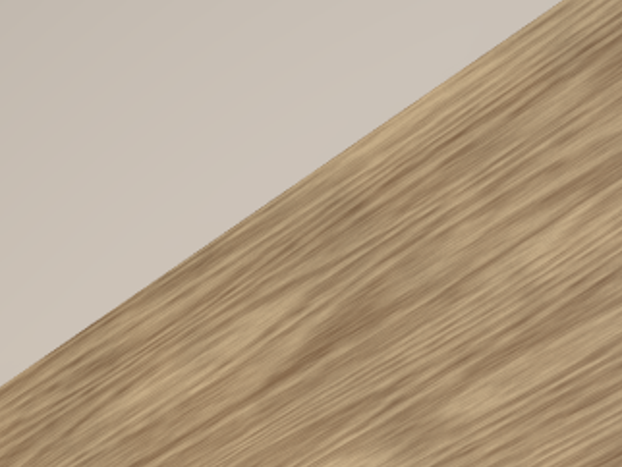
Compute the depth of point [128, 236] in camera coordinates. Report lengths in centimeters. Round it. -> about 29 centimeters
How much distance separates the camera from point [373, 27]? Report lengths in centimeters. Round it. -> about 27 centimeters
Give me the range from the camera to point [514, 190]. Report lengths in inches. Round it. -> about 10 inches
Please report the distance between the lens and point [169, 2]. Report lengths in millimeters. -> about 305 millimeters
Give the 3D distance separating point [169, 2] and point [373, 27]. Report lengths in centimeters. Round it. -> about 7 centimeters
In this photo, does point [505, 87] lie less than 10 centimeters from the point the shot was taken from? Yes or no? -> no
